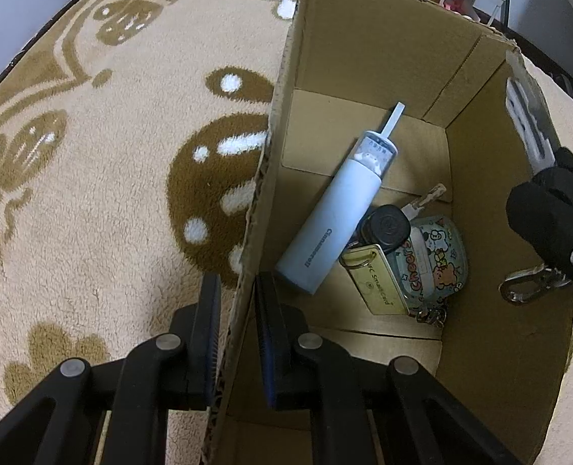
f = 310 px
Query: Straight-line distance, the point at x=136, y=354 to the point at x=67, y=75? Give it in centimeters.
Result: 30.1 cm.
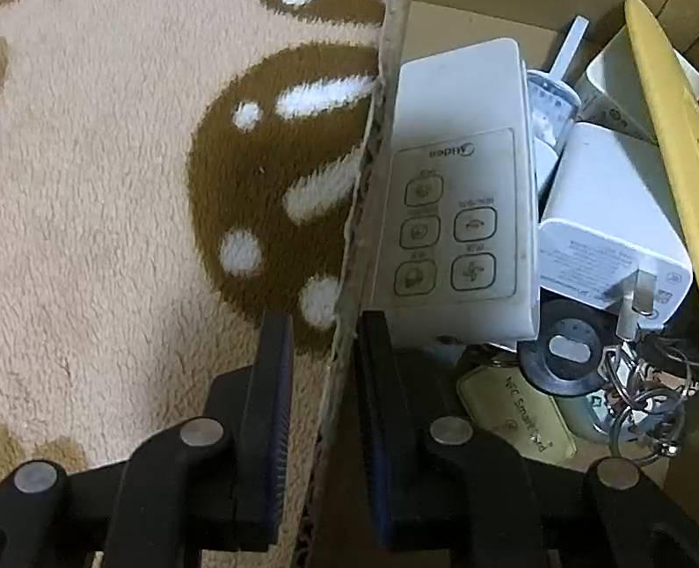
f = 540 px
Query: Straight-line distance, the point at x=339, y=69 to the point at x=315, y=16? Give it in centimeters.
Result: 3.0 cm.
